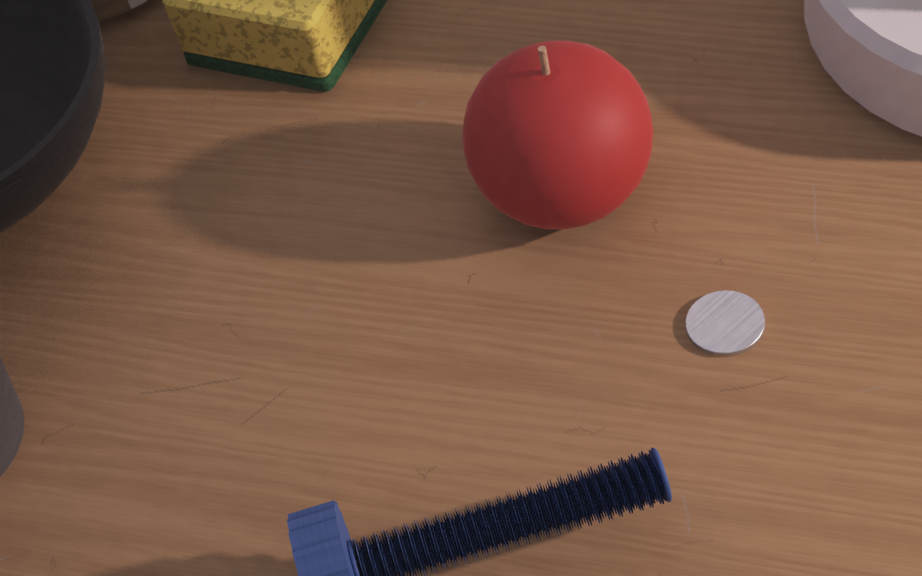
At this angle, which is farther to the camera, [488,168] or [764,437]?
[488,168]

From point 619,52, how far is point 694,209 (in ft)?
0.25

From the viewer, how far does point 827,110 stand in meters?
0.57

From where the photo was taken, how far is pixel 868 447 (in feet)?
1.61

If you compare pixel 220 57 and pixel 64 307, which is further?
pixel 220 57

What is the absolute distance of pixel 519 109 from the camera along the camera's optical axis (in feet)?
1.71

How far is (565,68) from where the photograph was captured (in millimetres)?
526

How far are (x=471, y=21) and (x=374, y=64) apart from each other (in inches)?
1.52

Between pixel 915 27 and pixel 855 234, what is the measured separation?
0.220 feet

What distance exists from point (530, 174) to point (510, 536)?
0.11m

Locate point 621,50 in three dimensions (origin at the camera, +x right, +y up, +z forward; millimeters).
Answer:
(56, 82, 604)

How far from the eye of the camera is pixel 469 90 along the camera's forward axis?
605 millimetres

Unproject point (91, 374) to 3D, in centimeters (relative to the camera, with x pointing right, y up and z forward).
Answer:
(-11.7, -2.8, 55.3)

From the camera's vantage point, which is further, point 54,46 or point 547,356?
point 54,46

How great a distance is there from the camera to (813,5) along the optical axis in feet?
1.86

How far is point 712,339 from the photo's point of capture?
51.9cm

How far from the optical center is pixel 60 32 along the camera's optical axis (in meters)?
0.62
